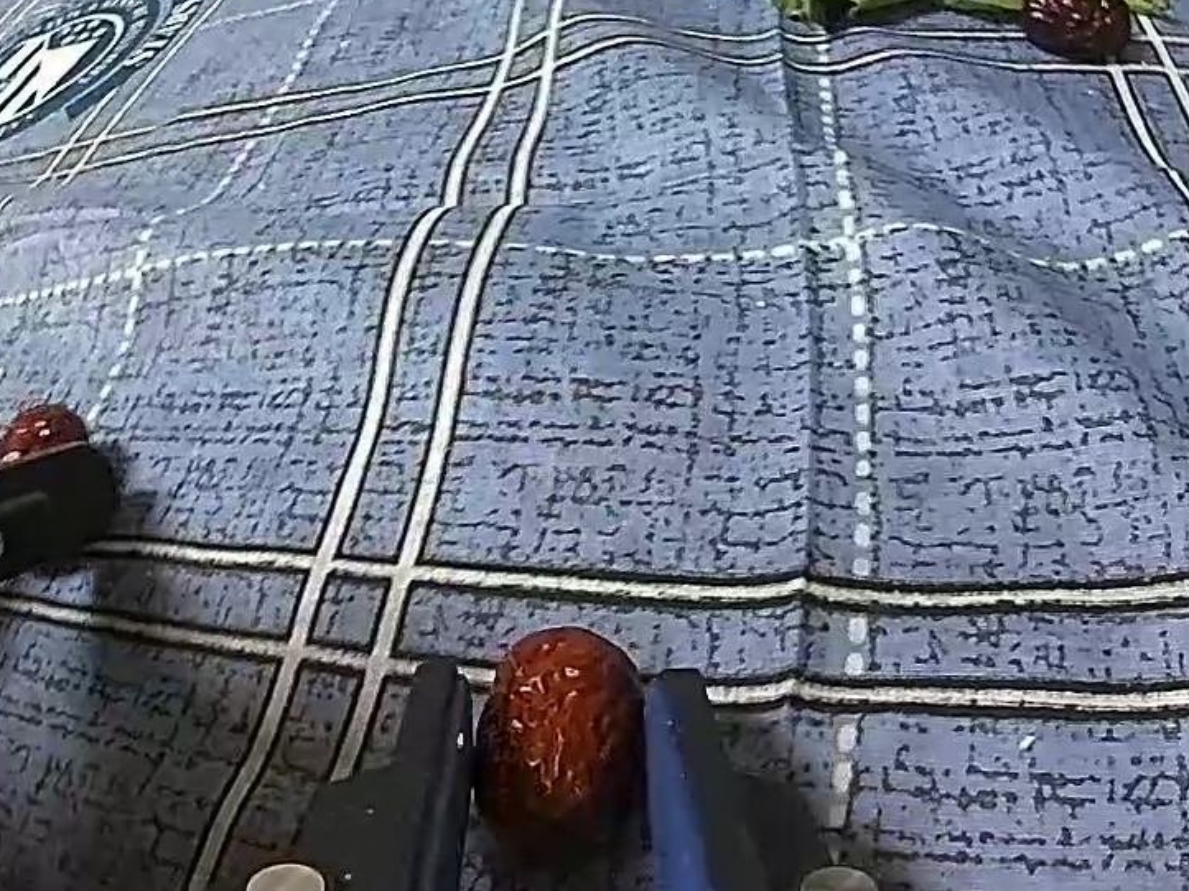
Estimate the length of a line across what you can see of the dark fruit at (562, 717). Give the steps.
True size ≈ 2.8 cm
Edges: (546, 853), (574, 627)
Size in the image = √((574 - 546)² + (853 - 627)²) = 228 px
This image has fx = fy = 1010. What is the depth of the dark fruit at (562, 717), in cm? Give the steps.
Depth = focal length × true size / size in the image = 1010 × 2.8 / 228 = 12.4 cm
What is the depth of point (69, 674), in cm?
16.1
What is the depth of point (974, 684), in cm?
12.2
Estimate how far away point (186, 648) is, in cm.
16.0
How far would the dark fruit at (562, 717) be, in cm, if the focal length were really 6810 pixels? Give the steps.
Depth = focal length × true size / size in the image = 6810 × 2.8 / 228 = 83.6 cm
